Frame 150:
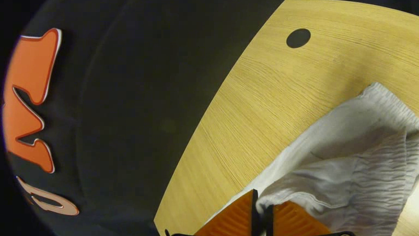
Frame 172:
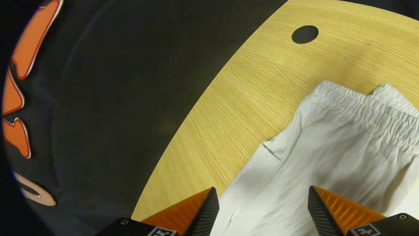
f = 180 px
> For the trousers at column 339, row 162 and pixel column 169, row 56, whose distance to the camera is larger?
pixel column 169, row 56
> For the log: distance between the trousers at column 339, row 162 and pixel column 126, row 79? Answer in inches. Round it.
15 in
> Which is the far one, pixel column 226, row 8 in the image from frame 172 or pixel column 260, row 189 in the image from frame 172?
pixel column 226, row 8 in the image from frame 172
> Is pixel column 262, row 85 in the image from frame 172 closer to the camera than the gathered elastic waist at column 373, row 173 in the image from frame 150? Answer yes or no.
no
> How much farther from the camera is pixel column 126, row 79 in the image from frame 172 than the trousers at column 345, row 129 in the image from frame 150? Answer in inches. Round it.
6 in
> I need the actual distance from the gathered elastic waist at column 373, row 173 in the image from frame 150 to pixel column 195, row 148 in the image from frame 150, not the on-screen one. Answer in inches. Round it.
16 in
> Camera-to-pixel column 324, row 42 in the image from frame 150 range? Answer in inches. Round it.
9 in
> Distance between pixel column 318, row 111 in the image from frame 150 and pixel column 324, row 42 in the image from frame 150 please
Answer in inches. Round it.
6 in
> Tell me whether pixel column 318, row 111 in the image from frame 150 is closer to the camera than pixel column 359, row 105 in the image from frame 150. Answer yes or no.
no
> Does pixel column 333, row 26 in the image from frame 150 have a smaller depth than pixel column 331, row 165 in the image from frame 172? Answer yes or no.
no
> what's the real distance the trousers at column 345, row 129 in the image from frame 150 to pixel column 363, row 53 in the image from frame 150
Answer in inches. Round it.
6 in
